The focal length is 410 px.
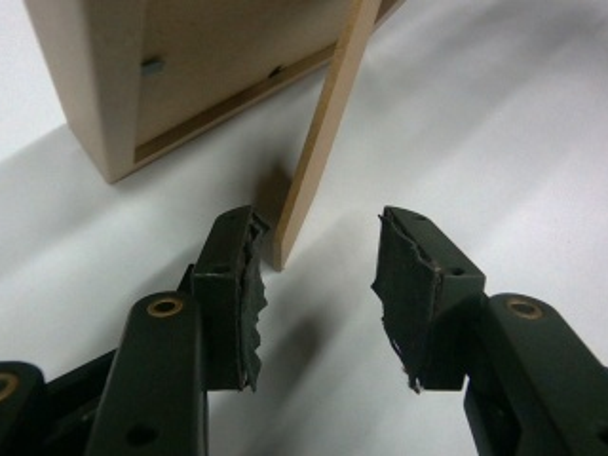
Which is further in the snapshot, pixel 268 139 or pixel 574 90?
pixel 574 90

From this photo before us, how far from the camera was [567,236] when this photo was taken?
15.6 cm

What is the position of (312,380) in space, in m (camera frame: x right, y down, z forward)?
(0.002, 0.044, 0.119)

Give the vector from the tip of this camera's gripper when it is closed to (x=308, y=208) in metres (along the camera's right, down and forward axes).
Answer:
(-0.002, -0.014, 0.020)

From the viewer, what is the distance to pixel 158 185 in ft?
0.449

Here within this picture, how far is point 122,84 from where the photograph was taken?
2.93 inches

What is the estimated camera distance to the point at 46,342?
11.1cm

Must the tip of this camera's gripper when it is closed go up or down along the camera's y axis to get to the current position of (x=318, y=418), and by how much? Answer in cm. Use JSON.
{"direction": "down", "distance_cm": 4.6}

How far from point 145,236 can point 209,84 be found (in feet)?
0.168

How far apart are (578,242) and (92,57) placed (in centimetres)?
16.5

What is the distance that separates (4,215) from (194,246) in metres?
0.060

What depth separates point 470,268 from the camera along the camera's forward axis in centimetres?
7.5

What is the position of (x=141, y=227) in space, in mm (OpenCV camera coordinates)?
(-52, 0, 130)

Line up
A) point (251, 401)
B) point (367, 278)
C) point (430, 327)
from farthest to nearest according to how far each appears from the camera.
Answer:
point (367, 278) → point (251, 401) → point (430, 327)

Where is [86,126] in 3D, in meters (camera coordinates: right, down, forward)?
(-0.056, -0.026, 0.102)

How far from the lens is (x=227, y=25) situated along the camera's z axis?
0.092 m

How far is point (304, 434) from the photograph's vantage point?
112mm

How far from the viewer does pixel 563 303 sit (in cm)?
14.3

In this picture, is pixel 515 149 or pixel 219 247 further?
pixel 515 149

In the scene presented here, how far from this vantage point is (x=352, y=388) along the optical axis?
0.120 meters

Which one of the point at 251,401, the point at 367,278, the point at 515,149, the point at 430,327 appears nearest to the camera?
the point at 430,327

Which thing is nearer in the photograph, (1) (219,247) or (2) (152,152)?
(1) (219,247)

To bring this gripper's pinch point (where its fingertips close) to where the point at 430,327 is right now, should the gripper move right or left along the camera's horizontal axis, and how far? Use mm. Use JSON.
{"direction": "right", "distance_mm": 20}

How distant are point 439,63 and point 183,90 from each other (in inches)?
4.88

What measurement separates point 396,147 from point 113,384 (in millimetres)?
133

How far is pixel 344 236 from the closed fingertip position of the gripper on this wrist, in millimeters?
29

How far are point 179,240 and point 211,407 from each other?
0.051 metres
